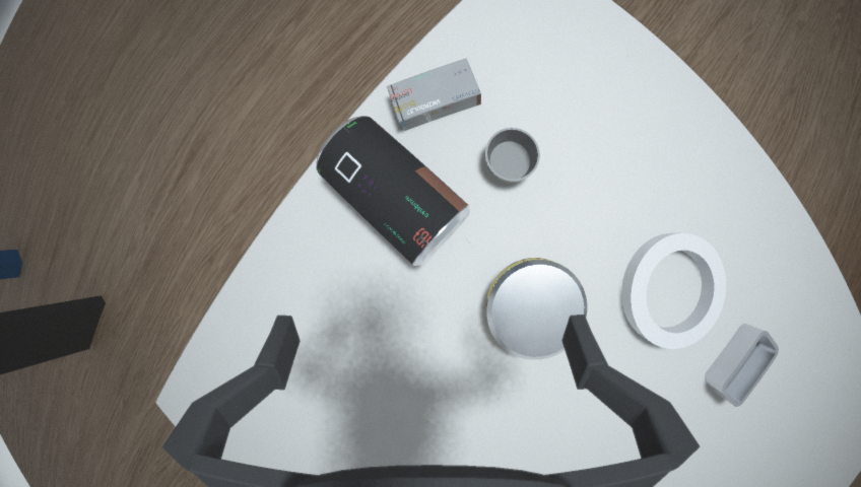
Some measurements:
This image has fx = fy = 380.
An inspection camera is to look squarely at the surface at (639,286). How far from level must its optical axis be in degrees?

90

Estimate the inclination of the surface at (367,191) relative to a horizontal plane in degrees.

21

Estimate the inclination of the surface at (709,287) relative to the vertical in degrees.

2

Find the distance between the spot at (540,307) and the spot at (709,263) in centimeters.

17.0

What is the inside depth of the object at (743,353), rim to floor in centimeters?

3.2

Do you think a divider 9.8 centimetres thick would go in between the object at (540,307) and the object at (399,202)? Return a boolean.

false

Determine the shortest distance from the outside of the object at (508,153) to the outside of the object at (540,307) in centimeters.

6.5

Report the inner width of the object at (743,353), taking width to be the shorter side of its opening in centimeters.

3.4

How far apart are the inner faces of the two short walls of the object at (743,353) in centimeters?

6.9

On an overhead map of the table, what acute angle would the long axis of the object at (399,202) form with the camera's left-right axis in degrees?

43

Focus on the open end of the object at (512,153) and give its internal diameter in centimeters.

4.1

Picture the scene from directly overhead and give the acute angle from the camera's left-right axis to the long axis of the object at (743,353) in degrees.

50

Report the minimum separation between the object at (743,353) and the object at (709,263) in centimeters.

4.9

